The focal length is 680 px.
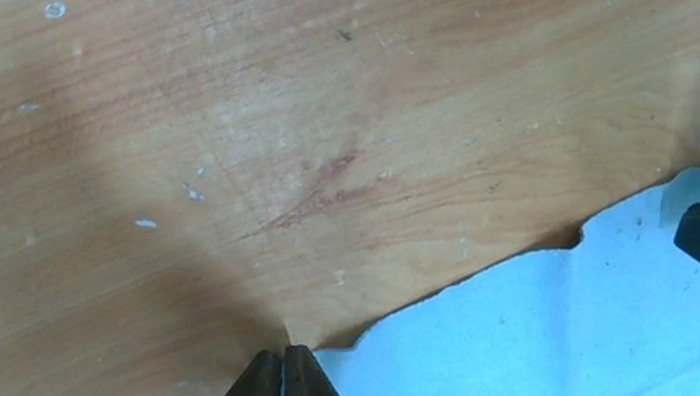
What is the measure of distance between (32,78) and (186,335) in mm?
59

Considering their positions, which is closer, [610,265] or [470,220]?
[470,220]

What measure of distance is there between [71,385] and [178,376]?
2.2cm

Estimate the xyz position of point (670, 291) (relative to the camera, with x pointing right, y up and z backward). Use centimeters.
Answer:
(9.1, -2.7, -20.1)

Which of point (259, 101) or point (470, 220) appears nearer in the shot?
point (259, 101)

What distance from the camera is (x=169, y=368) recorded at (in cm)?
13.8

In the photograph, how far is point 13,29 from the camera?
108 millimetres

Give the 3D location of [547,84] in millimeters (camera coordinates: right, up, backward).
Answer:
(43, 24, -158)

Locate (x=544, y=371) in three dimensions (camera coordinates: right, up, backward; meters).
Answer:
(0.053, -0.048, -0.190)

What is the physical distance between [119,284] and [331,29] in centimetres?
6.3

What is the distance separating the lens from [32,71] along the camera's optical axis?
0.11 meters

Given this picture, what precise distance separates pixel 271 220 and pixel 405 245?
0.03 metres

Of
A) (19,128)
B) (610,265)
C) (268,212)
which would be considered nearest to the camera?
(19,128)

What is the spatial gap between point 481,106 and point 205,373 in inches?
3.26

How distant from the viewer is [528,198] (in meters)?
0.17

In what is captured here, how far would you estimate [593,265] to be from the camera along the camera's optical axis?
0.18 m

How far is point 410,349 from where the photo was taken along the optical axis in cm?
16.6

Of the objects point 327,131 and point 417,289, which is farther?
point 417,289

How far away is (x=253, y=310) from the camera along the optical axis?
14.3 cm

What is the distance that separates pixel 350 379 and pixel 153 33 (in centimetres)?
9.1

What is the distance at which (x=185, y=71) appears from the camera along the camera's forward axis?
122 millimetres

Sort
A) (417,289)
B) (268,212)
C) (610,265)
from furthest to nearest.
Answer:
(610,265), (417,289), (268,212)

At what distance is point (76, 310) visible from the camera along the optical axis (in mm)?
126
